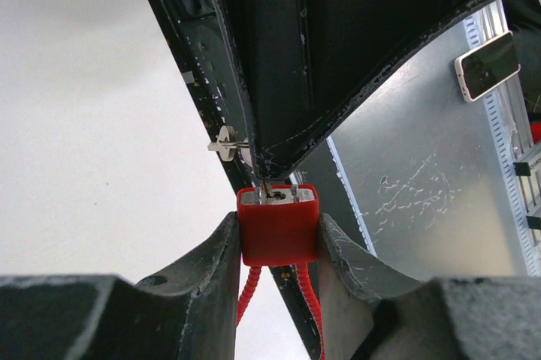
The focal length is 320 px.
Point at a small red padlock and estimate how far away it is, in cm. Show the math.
Location: (279, 217)
Edge pixels: (240, 225), (318, 225)
Apparent size = 318 - 240 = 78 px
Real size ≈ 3.1 cm
Depth = focal length · real size / apparent size = 320 · 3.1 / 78 = 12.7 cm
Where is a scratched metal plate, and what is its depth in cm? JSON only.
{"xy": [414, 142], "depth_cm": 50.8}
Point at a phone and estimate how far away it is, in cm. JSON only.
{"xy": [487, 65], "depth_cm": 56.7}
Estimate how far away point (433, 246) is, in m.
0.538
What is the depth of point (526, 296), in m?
0.033
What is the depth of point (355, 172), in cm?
45.9
